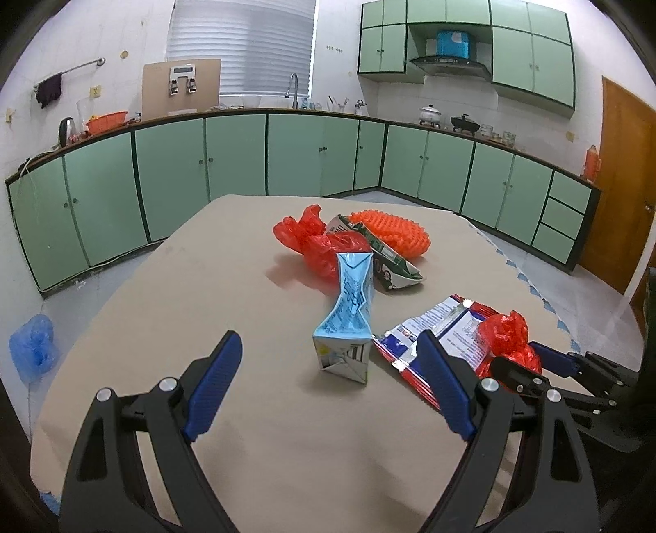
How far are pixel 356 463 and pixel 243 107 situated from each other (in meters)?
1.773

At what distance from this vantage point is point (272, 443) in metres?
0.127

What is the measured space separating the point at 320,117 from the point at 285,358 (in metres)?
1.893

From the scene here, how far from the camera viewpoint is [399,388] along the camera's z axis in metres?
0.167

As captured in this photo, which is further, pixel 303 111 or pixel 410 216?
pixel 303 111

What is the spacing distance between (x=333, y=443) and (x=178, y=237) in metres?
0.366

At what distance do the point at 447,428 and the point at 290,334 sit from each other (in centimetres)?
14.7

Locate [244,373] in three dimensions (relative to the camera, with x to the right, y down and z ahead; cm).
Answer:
(-6.5, 7.9, 17.1)

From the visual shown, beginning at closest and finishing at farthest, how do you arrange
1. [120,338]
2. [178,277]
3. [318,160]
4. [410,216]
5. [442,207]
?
[120,338] → [178,277] → [410,216] → [318,160] → [442,207]

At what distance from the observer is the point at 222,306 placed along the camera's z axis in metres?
0.232

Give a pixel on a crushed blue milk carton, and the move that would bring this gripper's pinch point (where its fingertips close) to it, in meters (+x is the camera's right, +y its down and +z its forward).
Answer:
(349, 320), offset (0.012, -0.001, 0.034)

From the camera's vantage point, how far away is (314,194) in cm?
198.1

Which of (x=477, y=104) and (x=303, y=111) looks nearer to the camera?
(x=303, y=111)

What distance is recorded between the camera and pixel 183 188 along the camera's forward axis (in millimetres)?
1242

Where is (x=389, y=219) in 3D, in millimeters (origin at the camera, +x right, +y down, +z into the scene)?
(82, -70, 348)

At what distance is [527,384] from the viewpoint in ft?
0.361

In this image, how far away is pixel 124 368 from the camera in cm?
15.0

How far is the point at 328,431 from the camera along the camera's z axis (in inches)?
5.43
